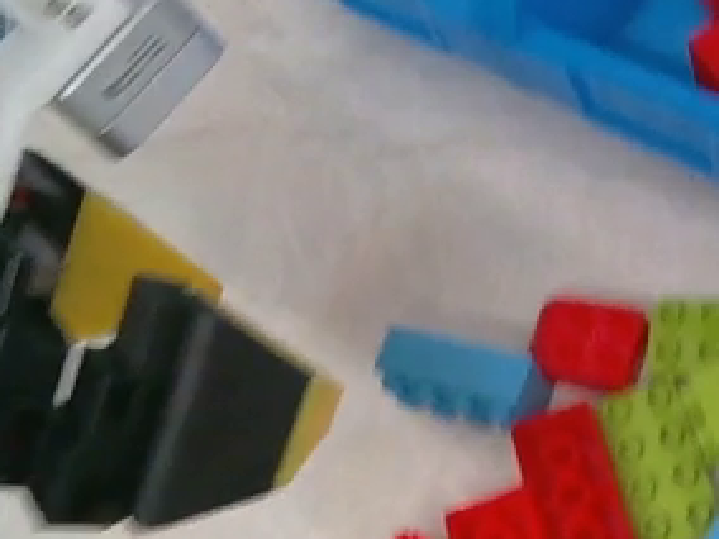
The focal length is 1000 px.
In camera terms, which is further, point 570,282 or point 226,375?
point 570,282

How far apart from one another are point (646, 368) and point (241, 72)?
29.5cm

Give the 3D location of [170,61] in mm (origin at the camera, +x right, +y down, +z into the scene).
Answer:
(-48, -53, 275)

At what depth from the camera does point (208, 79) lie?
0.570 metres

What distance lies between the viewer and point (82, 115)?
10.57 inches

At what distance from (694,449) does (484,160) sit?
0.578ft

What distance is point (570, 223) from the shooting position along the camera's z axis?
42.4 cm

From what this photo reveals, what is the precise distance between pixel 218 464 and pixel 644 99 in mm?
218

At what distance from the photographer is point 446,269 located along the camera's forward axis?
441 millimetres

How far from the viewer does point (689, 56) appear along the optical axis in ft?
1.434

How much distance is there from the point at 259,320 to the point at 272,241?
0.138ft

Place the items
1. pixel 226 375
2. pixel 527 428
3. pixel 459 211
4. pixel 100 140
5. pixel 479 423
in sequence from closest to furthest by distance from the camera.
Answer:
pixel 226 375 < pixel 100 140 < pixel 527 428 < pixel 479 423 < pixel 459 211

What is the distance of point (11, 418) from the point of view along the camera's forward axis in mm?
254

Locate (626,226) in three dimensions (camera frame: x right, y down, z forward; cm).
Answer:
(11.3, -1.9, 41.1)

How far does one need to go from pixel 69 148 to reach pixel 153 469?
37.3cm

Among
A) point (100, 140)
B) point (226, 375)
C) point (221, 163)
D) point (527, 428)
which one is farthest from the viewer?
point (221, 163)

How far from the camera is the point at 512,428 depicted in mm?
367

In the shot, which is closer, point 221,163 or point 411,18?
point 411,18

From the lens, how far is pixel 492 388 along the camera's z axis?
1.202 feet

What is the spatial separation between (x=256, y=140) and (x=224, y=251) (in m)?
0.065

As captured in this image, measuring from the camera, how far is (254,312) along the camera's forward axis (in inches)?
18.72

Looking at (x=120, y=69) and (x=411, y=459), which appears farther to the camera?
(x=411, y=459)

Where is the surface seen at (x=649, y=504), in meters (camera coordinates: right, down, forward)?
(0.103, 0.084, 0.340)
